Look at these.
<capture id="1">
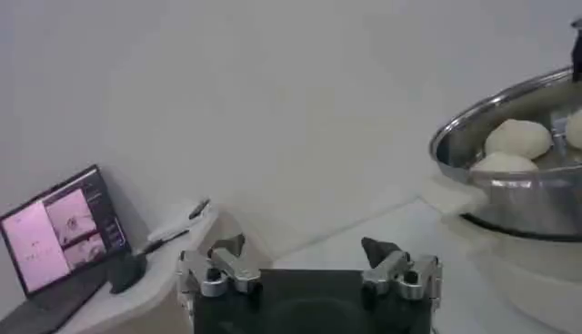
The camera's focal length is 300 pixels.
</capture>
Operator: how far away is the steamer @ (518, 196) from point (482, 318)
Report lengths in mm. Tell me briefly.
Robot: roughly 221 millimeters
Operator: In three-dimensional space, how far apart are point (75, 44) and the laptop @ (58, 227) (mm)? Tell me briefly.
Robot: Roughly 487 millimeters in a straight line.
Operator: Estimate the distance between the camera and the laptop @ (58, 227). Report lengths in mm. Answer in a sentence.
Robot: The laptop @ (58, 227) sits about 820 millimeters away.
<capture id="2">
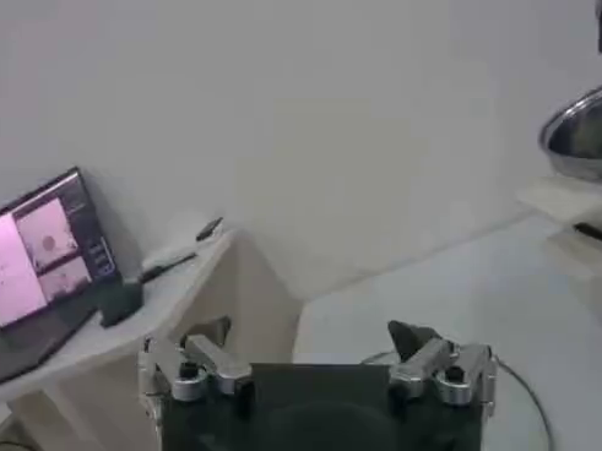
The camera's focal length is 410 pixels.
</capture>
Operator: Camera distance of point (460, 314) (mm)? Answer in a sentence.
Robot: I'd say 578 millimeters.
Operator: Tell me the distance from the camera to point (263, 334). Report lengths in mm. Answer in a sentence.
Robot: Point (263, 334) sits about 900 millimeters away.
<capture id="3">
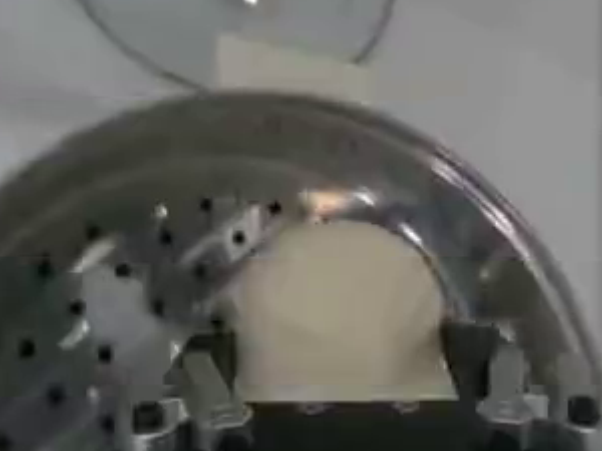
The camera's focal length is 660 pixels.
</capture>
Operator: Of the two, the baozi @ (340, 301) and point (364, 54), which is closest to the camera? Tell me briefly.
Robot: the baozi @ (340, 301)
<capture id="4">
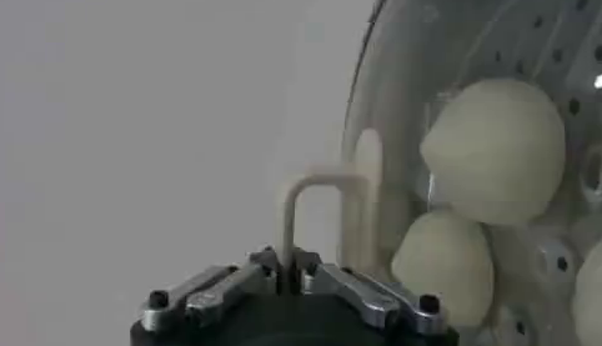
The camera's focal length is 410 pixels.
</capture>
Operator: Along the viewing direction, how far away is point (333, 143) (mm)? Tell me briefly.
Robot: Roughly 540 millimeters.
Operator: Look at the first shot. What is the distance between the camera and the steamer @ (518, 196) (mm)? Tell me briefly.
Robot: Roughly 271 millimeters.
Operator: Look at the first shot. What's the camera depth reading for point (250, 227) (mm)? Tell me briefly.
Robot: Somewhere near 812 millimeters.
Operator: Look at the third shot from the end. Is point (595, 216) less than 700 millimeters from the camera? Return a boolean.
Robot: true
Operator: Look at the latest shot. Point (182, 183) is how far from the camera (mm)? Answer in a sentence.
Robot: Point (182, 183) sits about 515 millimeters away.
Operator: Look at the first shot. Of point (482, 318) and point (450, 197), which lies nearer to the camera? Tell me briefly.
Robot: Should be point (450, 197).
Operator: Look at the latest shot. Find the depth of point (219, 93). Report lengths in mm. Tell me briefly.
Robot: Maybe 507 millimeters.
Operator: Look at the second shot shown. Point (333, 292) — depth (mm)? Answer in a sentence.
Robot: Point (333, 292) sits about 823 millimeters away.
